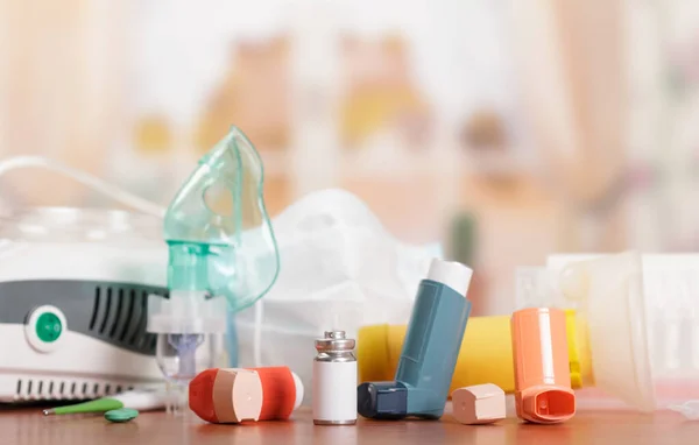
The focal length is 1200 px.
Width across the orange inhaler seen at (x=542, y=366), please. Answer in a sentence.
The orange inhaler seen at (x=542, y=366) measures 28 mm across.
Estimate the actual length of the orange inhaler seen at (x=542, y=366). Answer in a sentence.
Lengthwise, the orange inhaler seen at (x=542, y=366) comes in at around 61 mm.
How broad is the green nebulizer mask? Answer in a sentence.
The physical width of the green nebulizer mask comes out to 68 mm.
